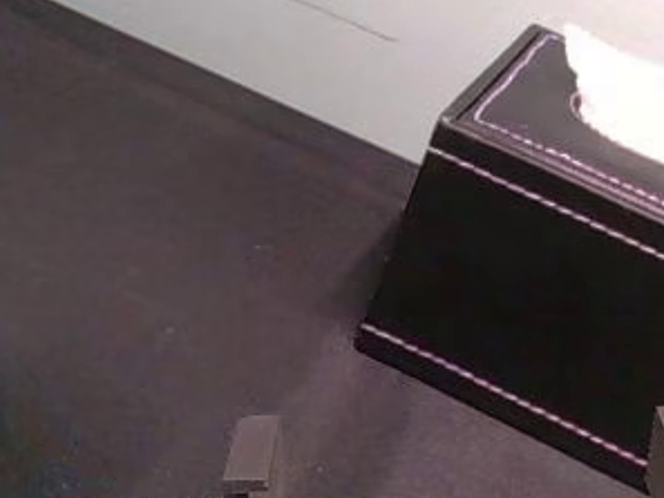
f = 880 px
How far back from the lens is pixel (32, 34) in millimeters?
442
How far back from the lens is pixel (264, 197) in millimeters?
379
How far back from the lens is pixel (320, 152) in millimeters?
422
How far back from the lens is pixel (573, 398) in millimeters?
286
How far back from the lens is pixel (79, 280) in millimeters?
310
